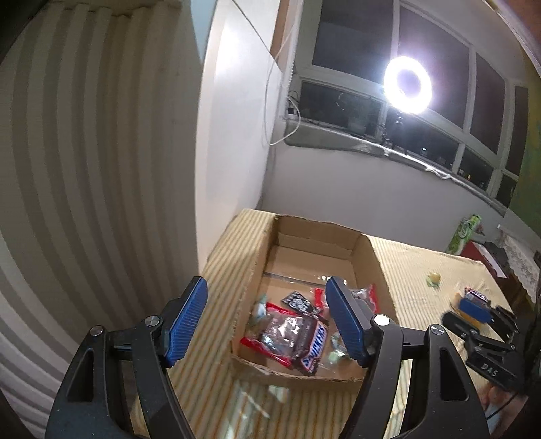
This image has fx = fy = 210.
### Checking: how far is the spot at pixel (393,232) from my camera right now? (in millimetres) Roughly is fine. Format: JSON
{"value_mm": 861}

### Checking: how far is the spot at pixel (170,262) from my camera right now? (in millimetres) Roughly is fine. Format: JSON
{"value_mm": 278}

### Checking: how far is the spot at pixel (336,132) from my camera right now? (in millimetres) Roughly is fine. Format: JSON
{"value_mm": 717}

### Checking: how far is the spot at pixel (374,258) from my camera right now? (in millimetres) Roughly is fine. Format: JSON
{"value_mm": 274}

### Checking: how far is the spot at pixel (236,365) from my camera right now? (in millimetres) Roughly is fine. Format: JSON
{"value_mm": 143}

